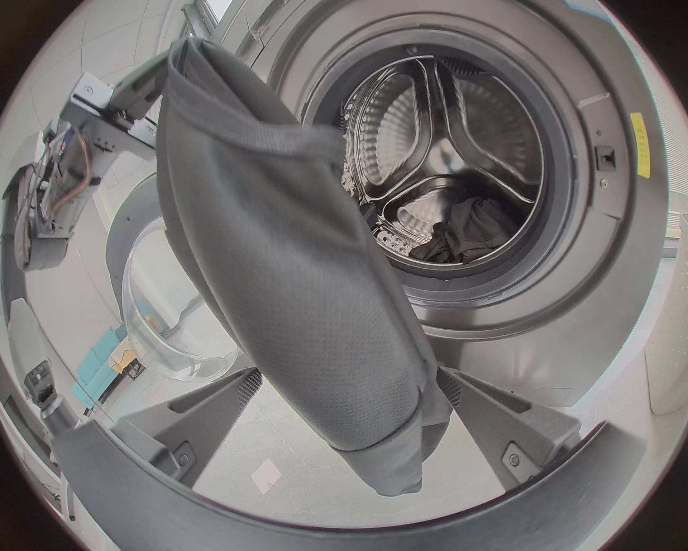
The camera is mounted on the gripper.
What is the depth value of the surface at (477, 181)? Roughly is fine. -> 34 cm, roughly.
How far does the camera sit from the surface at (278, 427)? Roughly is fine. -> The depth is 47 cm.
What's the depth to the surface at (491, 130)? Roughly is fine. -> 26 cm or so.
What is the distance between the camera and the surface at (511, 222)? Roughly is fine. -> Somewhere near 21 cm.
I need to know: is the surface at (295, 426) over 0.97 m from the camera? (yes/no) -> No.
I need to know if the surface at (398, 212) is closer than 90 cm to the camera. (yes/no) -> Yes.
